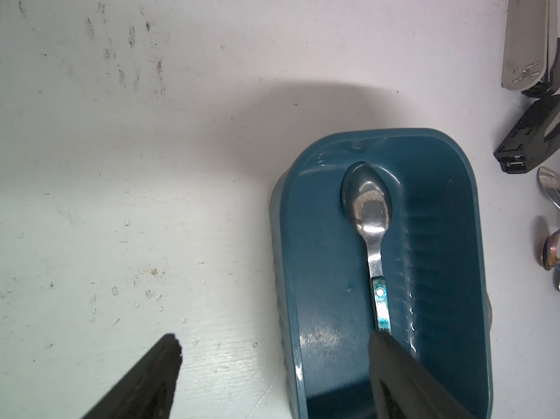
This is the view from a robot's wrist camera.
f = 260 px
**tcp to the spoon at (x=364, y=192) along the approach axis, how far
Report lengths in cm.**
14.0 cm

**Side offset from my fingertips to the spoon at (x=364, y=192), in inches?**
3.0 in to the right

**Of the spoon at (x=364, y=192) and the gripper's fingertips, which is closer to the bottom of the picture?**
the gripper's fingertips

